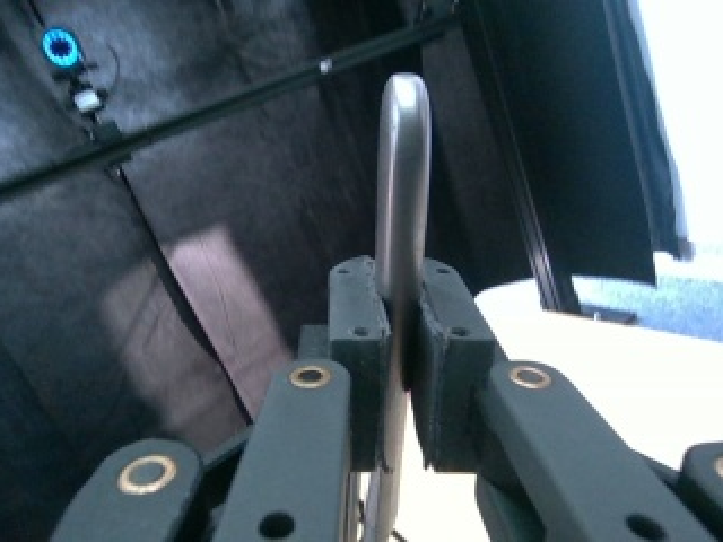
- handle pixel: x=405, y=204
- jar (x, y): not found
